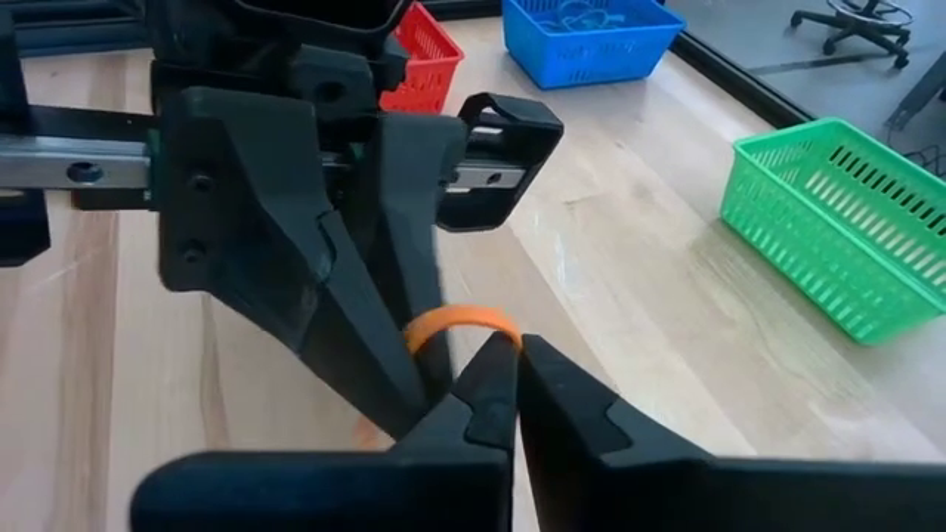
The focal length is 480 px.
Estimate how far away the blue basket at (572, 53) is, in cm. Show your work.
Real size ≈ 15.6 cm
Edge pixels: (506, 44), (668, 44)
Apparent size = 668 - 506 = 162 px
Depth = focal length × real size / apparent size = 480 × 15.6 / 162 = 46.2 cm
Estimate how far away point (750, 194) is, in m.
0.317
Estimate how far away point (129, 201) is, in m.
0.117
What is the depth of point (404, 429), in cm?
10.0
